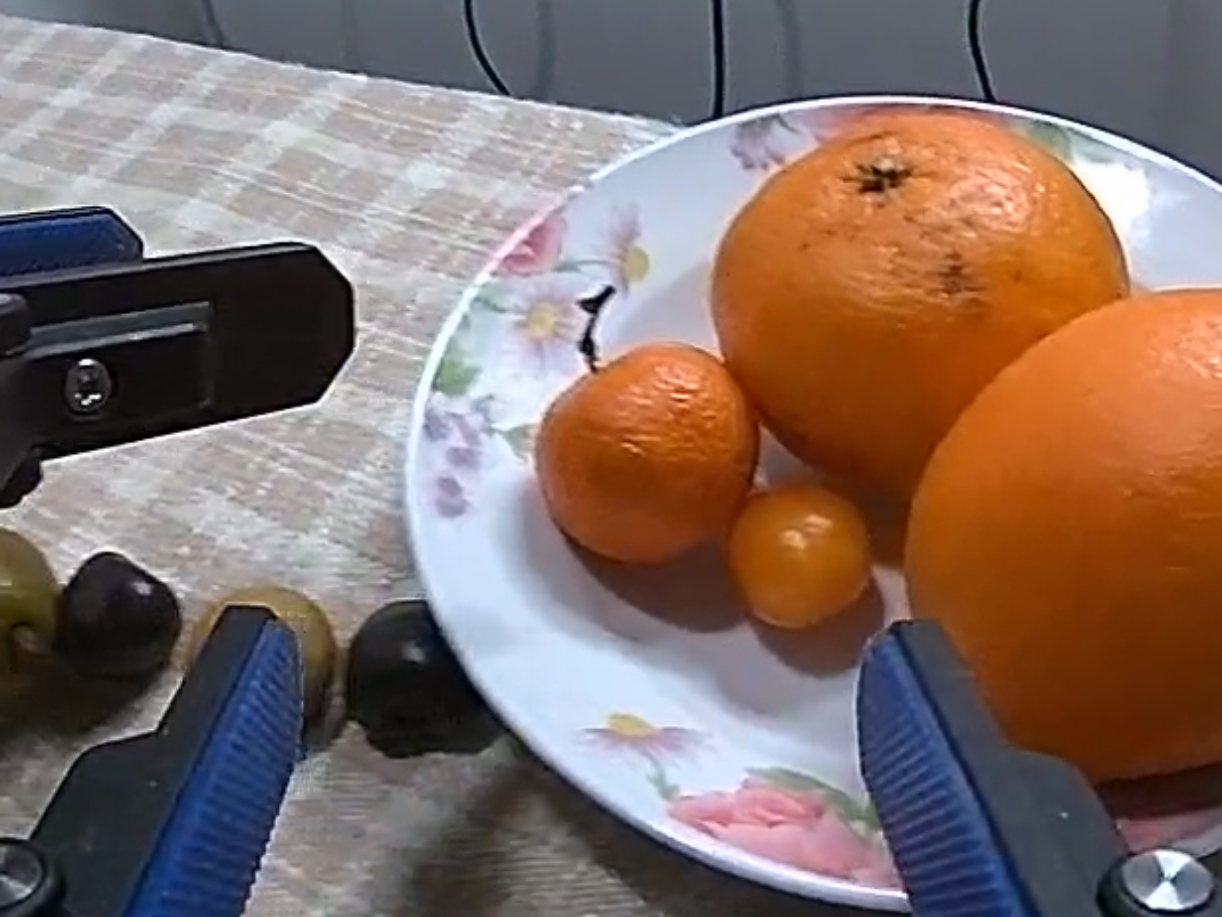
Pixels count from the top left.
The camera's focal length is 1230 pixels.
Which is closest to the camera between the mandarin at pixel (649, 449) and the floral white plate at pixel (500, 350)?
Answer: mandarin
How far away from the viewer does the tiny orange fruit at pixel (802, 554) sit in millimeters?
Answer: 185
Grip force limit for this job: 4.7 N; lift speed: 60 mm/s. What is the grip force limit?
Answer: The grip force limit is 4.7 N.
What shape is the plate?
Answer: Round
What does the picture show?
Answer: Orange fruits of different sizes sit on a decorated plate, with a row of small dark and greenish round items beside it and blue-and-black gripper parts in view.
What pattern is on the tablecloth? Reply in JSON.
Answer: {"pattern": "plaid"}
